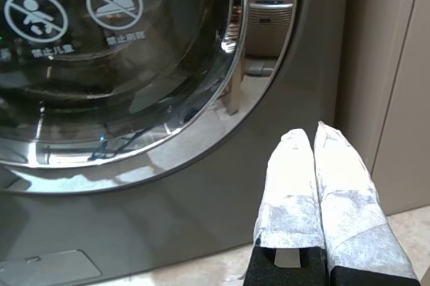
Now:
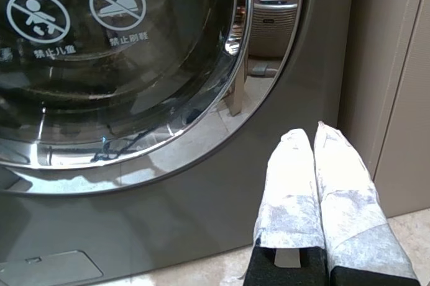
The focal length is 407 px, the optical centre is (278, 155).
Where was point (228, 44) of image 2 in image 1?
[225, 43]
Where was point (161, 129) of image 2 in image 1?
[158, 128]
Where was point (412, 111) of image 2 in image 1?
[408, 109]
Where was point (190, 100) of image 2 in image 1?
[187, 99]
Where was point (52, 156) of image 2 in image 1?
[50, 155]
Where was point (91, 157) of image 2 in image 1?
[88, 156]
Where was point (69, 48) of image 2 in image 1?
[67, 47]
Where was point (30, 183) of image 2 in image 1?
[29, 183]
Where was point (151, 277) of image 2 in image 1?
[151, 275]
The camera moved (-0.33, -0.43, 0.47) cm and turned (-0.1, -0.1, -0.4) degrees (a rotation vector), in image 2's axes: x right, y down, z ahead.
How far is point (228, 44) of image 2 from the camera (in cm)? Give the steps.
Same point in image 1: (225, 43)
Lens distortion: small
Without the rotation = (225, 43) rotated by (0.1, 0.1, 0.4) degrees = (226, 42)
Disparity in x = 226 - 228 = -2 px, too small to triangulate
Depth ≈ 47.7 cm
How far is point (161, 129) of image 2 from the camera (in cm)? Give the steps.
Same point in image 1: (158, 128)
Lens distortion: small
Without the rotation = (158, 128) rotated by (0.1, 0.1, 0.4) degrees = (159, 126)
Disparity in y = 126 - 129 = -3 px, too small to triangulate
Depth ≈ 53.1 cm
